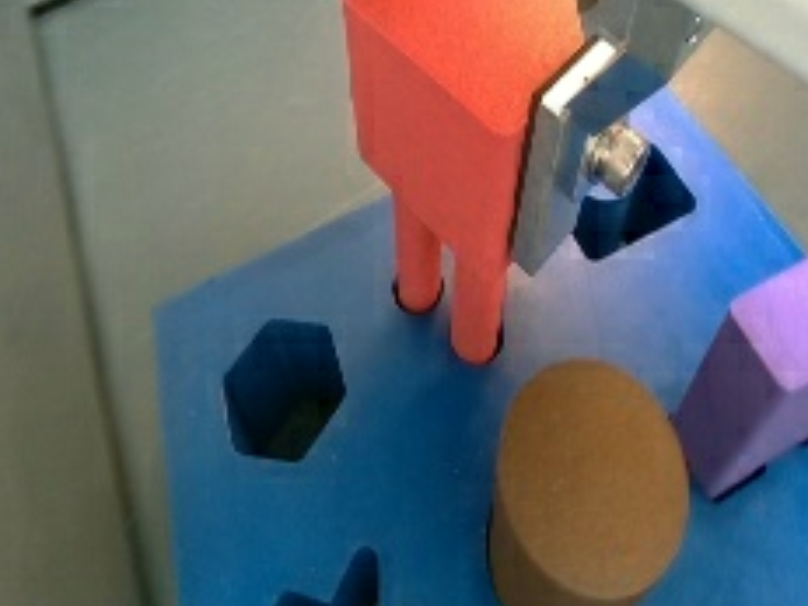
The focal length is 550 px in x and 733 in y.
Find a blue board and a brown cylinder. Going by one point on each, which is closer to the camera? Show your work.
Blue board: at (201, 558), depth ~ 16.2 cm
Brown cylinder: at (585, 509), depth ~ 11.4 cm
Depths: 11.4 < 16.2
Answer: brown cylinder
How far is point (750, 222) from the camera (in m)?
0.206
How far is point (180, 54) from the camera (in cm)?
36.3
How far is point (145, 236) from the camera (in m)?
0.291
